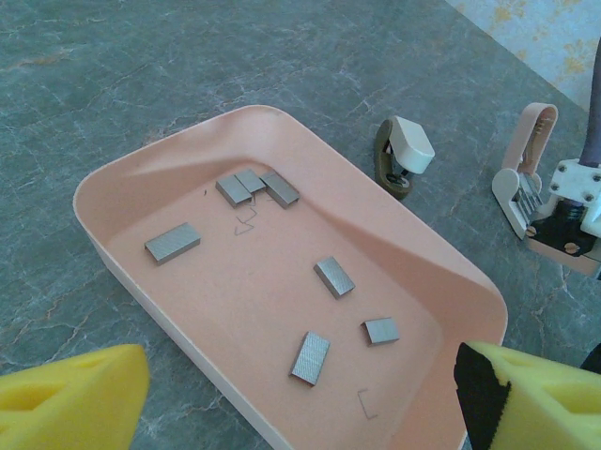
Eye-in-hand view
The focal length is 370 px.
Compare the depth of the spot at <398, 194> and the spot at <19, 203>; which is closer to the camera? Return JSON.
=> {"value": "spot at <19, 203>"}
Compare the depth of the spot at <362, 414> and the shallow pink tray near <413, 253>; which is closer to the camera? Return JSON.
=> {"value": "spot at <362, 414>"}
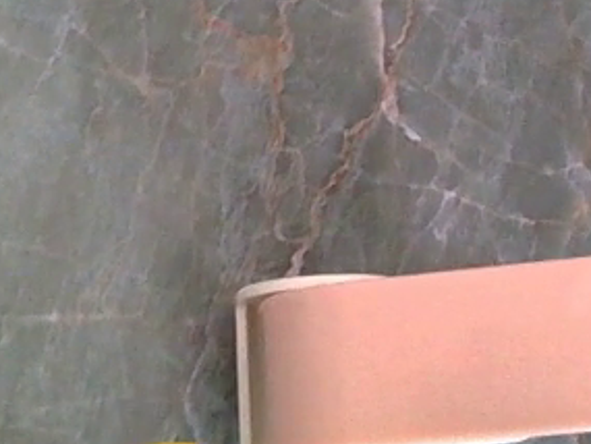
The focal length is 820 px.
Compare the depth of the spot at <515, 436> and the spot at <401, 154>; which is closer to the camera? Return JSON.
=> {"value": "spot at <515, 436>"}
